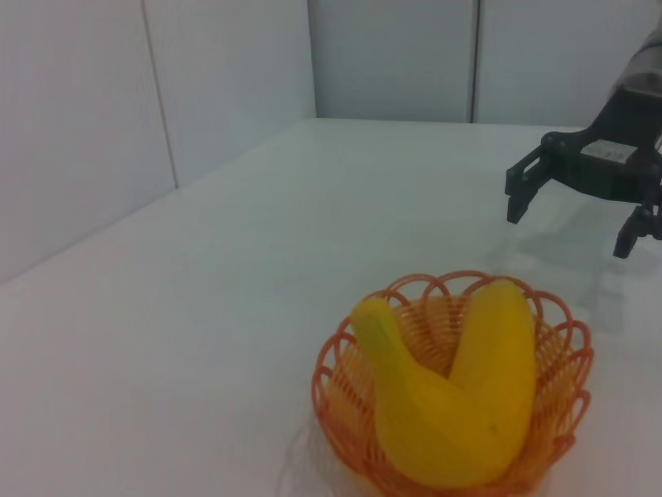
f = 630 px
### Less than 540mm from the camera: is that where the spot at pixel [98, 418] is? (yes/no)
Yes.

### I want to know how far the basket at [564, 362] is from the camera. Reply in plain English.
Roughly 335mm.

### What's the depth of the spot at pixel [432, 146] in this frame? Reply in plain English.
Looks like 793mm.

### Estimate how far from the lens the spot at pixel [393, 169] is. Reply in plain English.
Approximately 723mm.

